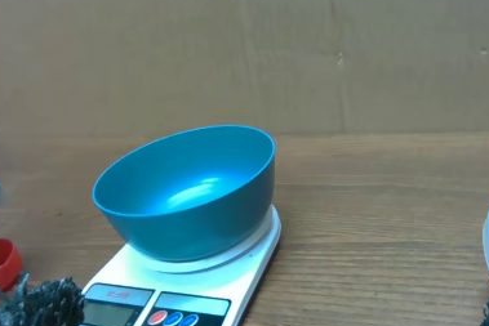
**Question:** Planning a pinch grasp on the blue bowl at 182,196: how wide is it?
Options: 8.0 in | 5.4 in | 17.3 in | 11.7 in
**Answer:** 5.4 in

